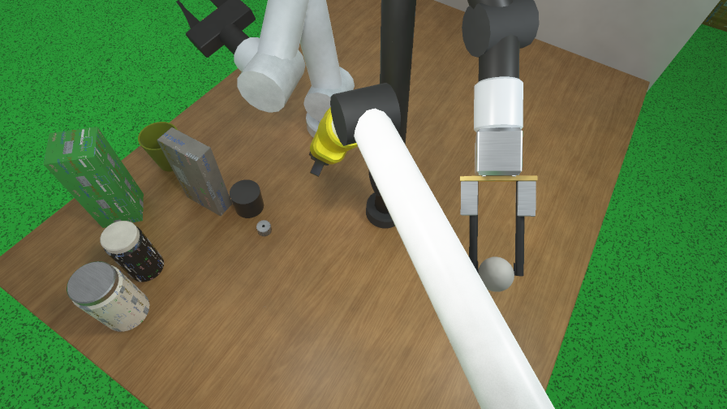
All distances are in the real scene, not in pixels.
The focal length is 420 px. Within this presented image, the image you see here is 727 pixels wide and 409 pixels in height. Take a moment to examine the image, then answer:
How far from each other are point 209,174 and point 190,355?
0.33m

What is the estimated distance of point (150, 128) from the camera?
0.90 meters

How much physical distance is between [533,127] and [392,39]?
2.107 feet

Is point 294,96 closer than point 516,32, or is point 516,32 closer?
point 516,32

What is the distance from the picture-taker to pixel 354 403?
0.70 m

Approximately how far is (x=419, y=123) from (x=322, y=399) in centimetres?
68.4

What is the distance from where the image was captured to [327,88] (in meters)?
0.91

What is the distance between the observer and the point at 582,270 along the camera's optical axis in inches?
33.79

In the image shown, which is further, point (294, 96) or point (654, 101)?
point (654, 101)

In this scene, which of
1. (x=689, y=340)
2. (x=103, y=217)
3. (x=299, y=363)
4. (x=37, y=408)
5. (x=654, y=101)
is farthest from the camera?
(x=654, y=101)

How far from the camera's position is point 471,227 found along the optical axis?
0.52 meters

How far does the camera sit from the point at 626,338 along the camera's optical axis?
1584mm

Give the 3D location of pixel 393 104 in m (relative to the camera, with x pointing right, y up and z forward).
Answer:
(0.035, 0.115, 0.475)

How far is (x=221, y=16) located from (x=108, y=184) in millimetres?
380

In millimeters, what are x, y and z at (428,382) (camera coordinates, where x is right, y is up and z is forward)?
(112, -310, 723)

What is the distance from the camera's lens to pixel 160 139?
753 millimetres

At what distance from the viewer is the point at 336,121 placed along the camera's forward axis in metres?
0.50

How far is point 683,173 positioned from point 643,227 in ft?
1.51

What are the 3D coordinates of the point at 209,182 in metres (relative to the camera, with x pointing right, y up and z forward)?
(-0.294, 0.043, 0.794)

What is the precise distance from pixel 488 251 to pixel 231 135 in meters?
0.66

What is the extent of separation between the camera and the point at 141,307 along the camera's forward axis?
28.87 inches

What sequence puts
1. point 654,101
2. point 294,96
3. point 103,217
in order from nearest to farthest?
point 103,217
point 294,96
point 654,101
